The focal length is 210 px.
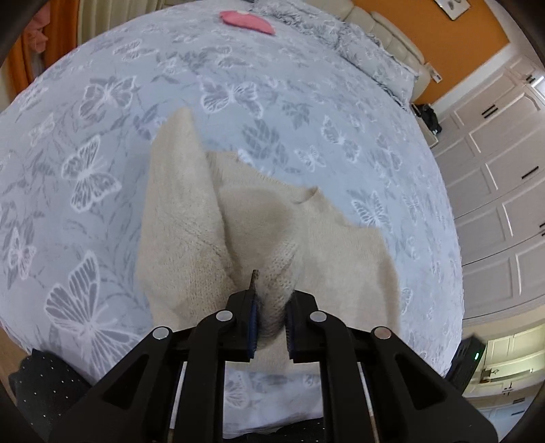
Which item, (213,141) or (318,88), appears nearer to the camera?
(213,141)

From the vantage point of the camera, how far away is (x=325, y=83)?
23.88 inches

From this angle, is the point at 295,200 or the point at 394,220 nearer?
the point at 295,200

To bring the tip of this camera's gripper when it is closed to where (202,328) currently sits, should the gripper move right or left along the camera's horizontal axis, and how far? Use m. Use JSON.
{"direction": "left", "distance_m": 0.026}

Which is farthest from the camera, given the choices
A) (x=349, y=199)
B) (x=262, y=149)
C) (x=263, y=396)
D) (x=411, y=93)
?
(x=411, y=93)

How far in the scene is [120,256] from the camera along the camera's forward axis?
0.200m

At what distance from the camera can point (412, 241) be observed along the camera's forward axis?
0.481 metres

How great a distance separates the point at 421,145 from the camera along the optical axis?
94.0 cm

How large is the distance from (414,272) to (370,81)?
1.151 meters

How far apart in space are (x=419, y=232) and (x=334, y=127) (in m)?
0.400

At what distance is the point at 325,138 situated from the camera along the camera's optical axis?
453 mm

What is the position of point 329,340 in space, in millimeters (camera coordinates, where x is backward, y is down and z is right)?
(-63, 42, 20)

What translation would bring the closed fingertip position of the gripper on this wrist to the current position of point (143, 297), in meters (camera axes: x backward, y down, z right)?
(-0.067, 0.051, -0.147)

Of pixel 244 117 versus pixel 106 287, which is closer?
pixel 106 287

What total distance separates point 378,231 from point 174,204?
35.3 centimetres

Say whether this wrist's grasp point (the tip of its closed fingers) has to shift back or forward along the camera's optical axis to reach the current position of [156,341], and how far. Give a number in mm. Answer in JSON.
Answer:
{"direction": "back", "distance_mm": 72}

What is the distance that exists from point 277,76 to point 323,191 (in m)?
0.371

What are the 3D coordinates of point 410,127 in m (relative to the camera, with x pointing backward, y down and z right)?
(-0.962, -0.565, 0.831)

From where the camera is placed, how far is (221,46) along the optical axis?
17.48 inches

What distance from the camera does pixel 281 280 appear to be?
0.098 m

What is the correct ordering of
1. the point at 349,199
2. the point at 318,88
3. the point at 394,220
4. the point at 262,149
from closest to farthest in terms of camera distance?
the point at 262,149 < the point at 349,199 < the point at 394,220 < the point at 318,88

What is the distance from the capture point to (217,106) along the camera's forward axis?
34.6 cm

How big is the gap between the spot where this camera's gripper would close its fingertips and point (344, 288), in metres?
0.202

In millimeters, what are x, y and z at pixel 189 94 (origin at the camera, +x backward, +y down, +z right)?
(-328, -245, -157)

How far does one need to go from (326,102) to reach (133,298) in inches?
25.63

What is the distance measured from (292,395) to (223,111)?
1.573ft

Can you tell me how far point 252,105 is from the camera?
38.8cm
